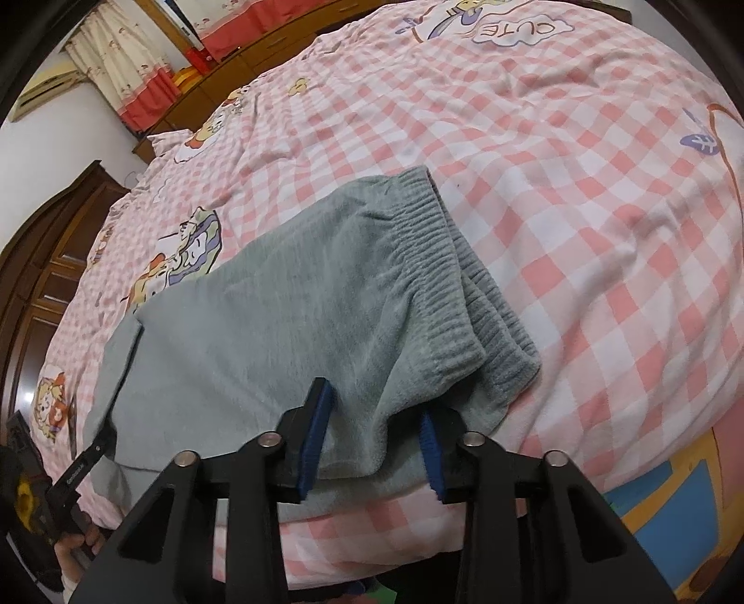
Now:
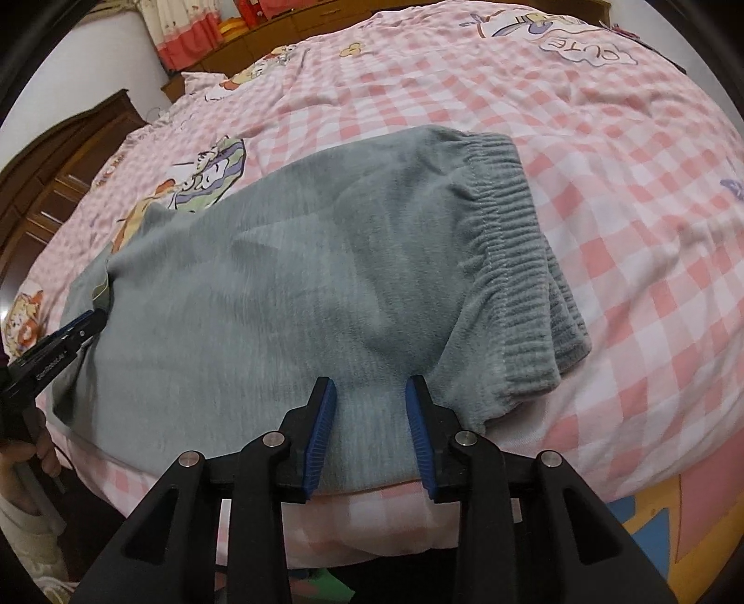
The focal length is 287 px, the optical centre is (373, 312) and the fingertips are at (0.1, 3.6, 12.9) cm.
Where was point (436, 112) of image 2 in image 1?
[379, 149]
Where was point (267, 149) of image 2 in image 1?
[238, 219]
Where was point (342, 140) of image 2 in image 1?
[299, 203]
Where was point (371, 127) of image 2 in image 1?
[322, 183]
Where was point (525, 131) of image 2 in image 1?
[466, 150]
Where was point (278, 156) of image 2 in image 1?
[249, 225]
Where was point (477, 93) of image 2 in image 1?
[415, 117]
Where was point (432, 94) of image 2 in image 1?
[375, 126]
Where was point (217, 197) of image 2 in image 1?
[205, 273]
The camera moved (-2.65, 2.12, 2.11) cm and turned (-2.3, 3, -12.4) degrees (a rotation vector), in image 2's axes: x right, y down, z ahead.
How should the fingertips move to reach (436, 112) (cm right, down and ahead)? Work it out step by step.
In image 1: (379, 149)
Lens distortion: too large to triangulate
Depth by eye ≈ 19.3 cm
Right of the camera ≈ 5.3 cm
Down from the camera ≈ -16.8 cm
Offset = (right, down, depth) − fingertips = (5.3, -16.8, 19.3) − (0.1, 3.6, 12.9) = (5.2, -20.4, 6.4) cm
Between the fingers? no
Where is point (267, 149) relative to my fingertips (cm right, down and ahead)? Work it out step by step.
In image 1: (238, 219)
Lens distortion: too large to triangulate
Depth by eye ≈ 23.9 cm
Right of the camera ≈ -10.5 cm
Down from the camera ≈ -16.3 cm
Offset = (right, down, depth) − fingertips = (-10.5, -16.3, 23.9) − (0.1, 3.6, 12.9) = (-10.6, -19.9, 11.0) cm
Between the fingers? no
